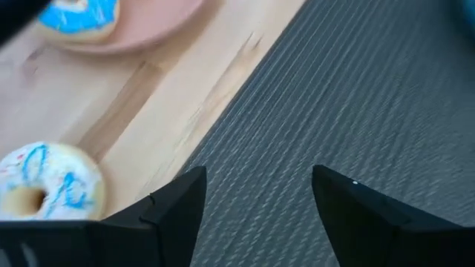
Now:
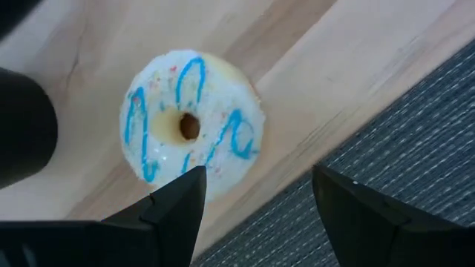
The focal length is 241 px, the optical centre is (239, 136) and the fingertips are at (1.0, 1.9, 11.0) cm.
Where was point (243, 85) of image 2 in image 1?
[76, 156]
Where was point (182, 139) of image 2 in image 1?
[35, 210]
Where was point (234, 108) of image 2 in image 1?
[67, 172]
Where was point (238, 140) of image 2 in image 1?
[71, 194]
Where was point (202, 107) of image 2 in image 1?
[44, 178]
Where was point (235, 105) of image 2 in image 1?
[68, 170]
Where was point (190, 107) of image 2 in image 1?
[37, 181]
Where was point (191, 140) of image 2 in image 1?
[40, 208]
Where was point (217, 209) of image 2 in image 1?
out of view
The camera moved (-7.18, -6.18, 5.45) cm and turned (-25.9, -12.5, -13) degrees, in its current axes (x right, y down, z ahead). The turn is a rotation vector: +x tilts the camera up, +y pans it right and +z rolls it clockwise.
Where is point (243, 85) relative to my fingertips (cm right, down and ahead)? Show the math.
In image 1: (76, 156)
Lens distortion: small
With the camera's turn undone = (76, 156) rotated by (25.9, 12.5, 13) degrees = (145, 15)
Shift in x = 145 - 243 = -98 px
Pixels from centre = 145 - 239 = -94 px
Depth = (focal length * move right - pixels from centre * move ahead) / shift = (241 * (-7.18) - (-94) * 5.45) / (-98) = (-1730.38 - (-512.3)) / (-98) = -1218.08 / (-98) = 12.4 cm
Right of the camera = (x - centre x) * depth / focal length = (243 - 239) * 12.4 / 241 = 0.2 cm
Down from the camera = (y - centre y) * depth / focal length = (85 - 136) * 12.4 / 241 = -2.6 cm
Offset = (right, down, depth) - fingertips = (0.2, -2.6, 12.4) - (1.0, 1.9, 11.0) = (-0.8, -4.5, 1.4) cm
Between the fingers? no
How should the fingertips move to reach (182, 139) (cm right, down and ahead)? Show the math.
In image 1: (35, 210)
Lens distortion: small
With the camera's turn undone = (35, 210) rotated by (25.9, 12.5, 13) degrees = (113, 61)
Shift in y = 61 - 139 = -78 px
Pixels from centre = 61 - 136 = -75 px
Depth = (focal length * move down - pixels from centre * move ahead) / shift = (241 * (-6.18) - (-75) * 5.45) / (-78) = (-1489.38 - (-408.75)) / (-78) = -1080.63 / (-78) = 13.9 cm
Right of the camera = (x - centre x) * depth / focal length = (182 - 239) * 13.9 / 241 = -3.3 cm
Down from the camera = (y - centre y) * depth / focal length = (139 - 136) * 13.9 / 241 = 0.2 cm
Offset = (right, down, depth) - fingertips = (-3.3, 0.2, 13.9) - (1.0, 1.9, 11.0) = (-4.3, -1.7, 2.9) cm
Between the fingers? no
